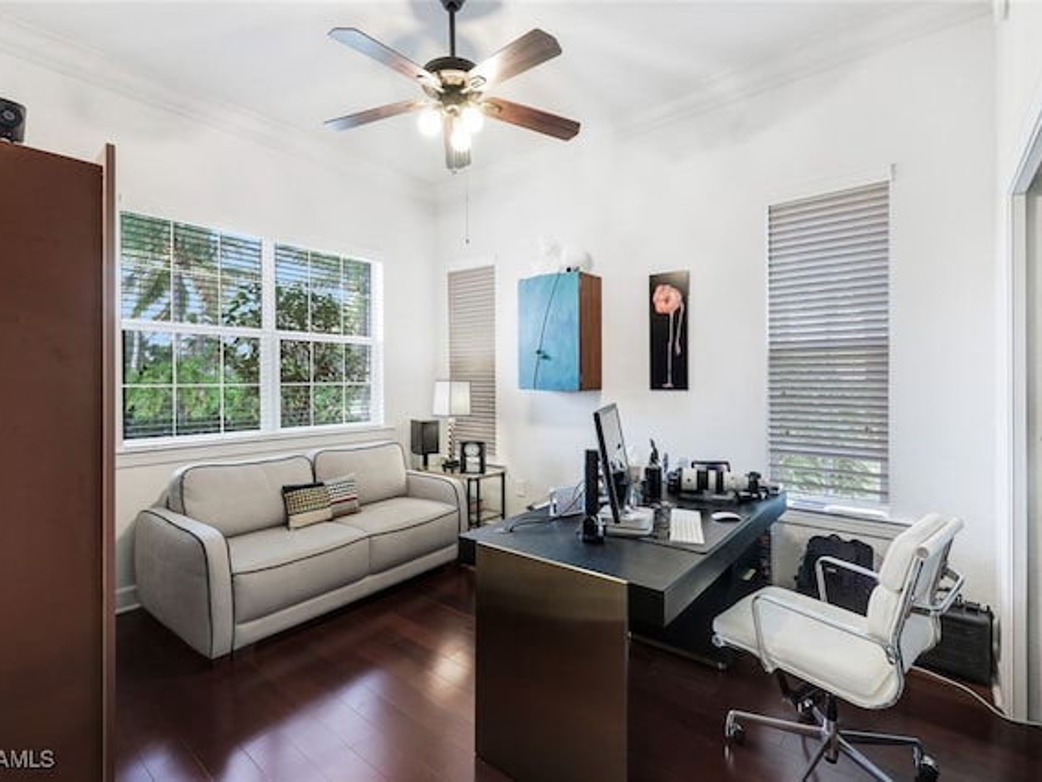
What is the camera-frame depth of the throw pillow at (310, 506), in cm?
324.0
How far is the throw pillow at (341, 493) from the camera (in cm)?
344.9
